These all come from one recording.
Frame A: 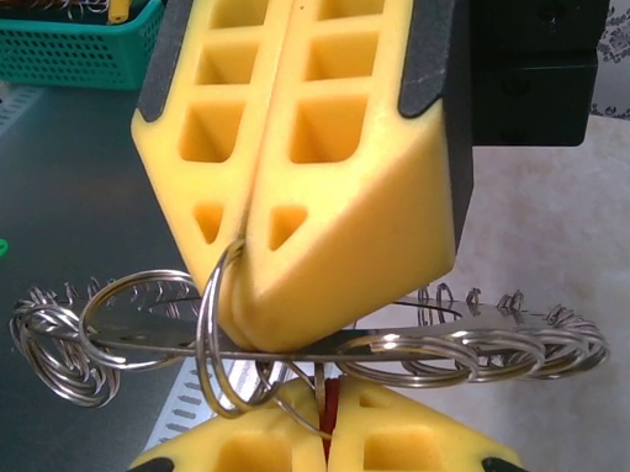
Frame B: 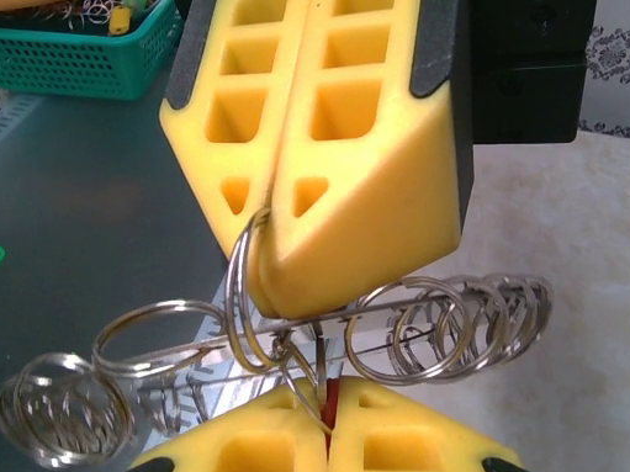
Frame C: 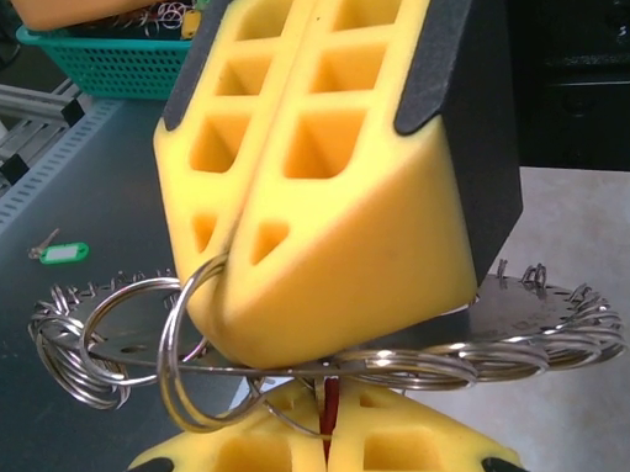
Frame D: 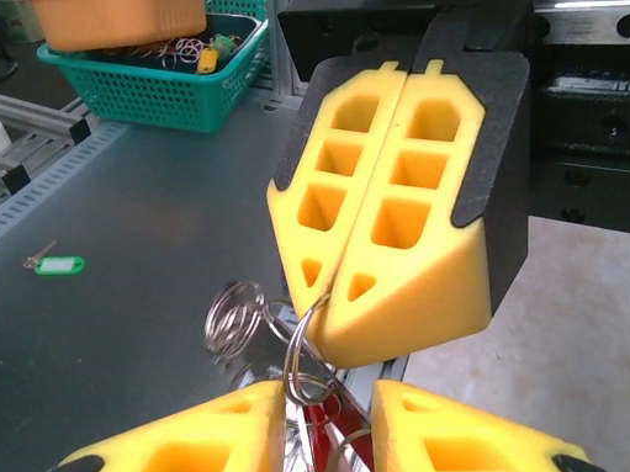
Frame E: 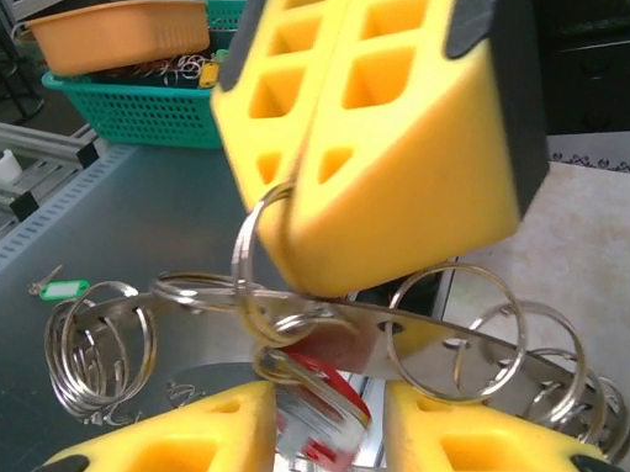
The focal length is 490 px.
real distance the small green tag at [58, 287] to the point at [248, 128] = 50 centimetres.
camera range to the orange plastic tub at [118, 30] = 56 centimetres.
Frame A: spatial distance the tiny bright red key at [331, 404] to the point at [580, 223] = 49 centimetres.
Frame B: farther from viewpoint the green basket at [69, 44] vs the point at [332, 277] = The green basket at [69, 44].
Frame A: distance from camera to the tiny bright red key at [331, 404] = 8 centimetres.
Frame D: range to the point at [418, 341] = 10 centimetres.
